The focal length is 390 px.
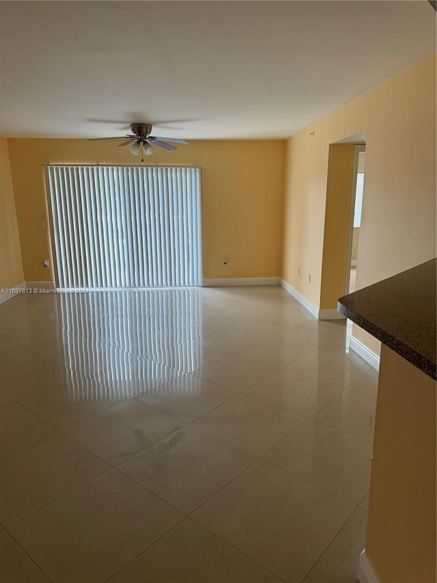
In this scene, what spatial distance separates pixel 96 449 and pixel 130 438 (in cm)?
21

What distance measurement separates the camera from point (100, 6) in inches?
75.9

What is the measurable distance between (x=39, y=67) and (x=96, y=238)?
12.4 feet

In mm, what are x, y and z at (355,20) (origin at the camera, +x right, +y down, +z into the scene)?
(735, -1451, 2096)

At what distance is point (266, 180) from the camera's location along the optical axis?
6.54 m

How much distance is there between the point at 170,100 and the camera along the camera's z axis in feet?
12.3

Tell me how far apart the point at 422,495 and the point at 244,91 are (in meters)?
3.31

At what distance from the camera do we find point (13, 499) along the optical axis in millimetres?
1966

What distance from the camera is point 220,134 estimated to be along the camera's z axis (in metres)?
5.80

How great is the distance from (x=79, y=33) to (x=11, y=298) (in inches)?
186

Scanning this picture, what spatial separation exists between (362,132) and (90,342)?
348 cm

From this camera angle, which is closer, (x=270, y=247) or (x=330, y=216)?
(x=330, y=216)

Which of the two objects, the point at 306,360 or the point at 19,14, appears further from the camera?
the point at 306,360

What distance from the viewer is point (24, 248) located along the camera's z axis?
6.46 metres

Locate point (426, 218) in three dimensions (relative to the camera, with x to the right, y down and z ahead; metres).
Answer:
(1.46, -0.51, 2.74)

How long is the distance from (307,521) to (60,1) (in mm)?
2725

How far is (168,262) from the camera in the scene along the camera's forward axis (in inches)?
261

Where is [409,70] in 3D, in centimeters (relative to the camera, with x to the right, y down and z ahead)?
(142, -165, 291)

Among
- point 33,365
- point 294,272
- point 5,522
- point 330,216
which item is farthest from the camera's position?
point 294,272

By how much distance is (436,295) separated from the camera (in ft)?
4.26

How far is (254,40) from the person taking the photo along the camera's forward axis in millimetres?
2346

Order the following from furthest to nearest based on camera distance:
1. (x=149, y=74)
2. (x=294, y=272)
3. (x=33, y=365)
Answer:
1. (x=294, y=272)
2. (x=33, y=365)
3. (x=149, y=74)

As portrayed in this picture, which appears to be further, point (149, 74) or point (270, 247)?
point (270, 247)
